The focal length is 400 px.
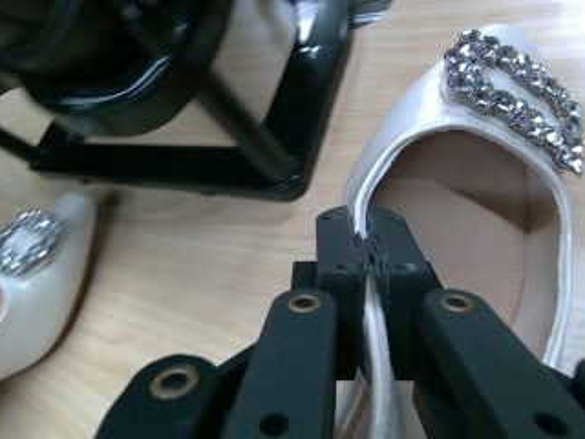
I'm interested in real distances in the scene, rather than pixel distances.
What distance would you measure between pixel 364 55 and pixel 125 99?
0.157m

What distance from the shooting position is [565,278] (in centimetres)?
13.5

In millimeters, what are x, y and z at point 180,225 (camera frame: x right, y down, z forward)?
(-71, 4, 262)

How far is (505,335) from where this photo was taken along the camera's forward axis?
60 millimetres

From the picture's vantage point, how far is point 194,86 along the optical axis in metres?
0.154

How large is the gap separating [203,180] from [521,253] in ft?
0.592

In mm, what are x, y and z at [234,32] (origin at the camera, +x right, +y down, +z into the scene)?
(-46, -151, 324)

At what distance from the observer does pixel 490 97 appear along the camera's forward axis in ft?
0.353

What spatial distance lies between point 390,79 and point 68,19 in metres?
0.164

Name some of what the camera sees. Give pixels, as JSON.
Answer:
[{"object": "held white shoe", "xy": [476, 211]}]

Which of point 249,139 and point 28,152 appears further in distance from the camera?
point 28,152

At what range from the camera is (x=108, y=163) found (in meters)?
0.304

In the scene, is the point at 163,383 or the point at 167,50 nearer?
the point at 163,383

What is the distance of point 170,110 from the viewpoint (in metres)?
0.158

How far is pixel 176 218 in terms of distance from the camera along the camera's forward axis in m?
0.266

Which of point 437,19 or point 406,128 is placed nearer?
point 406,128

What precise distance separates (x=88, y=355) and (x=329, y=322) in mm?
236

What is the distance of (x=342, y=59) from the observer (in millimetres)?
248
